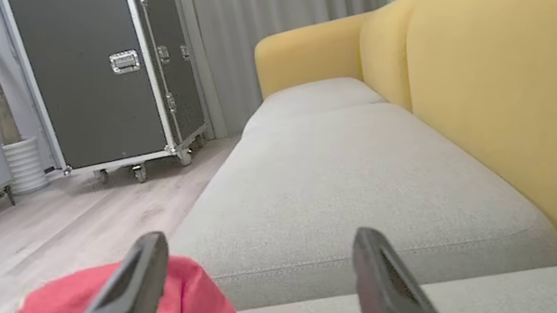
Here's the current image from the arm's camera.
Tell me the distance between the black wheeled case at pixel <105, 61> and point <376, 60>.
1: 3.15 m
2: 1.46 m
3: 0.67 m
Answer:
2
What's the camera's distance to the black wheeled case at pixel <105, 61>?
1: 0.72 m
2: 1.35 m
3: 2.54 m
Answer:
3
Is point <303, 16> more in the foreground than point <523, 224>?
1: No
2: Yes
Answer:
1
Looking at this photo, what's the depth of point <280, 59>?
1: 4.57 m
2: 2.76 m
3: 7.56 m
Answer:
2
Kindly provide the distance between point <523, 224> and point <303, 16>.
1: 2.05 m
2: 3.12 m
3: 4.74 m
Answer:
2
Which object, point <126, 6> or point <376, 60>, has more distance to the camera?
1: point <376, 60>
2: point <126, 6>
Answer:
2
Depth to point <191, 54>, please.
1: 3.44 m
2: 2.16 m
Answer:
1
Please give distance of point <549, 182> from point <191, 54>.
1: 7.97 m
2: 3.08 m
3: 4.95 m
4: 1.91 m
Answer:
2
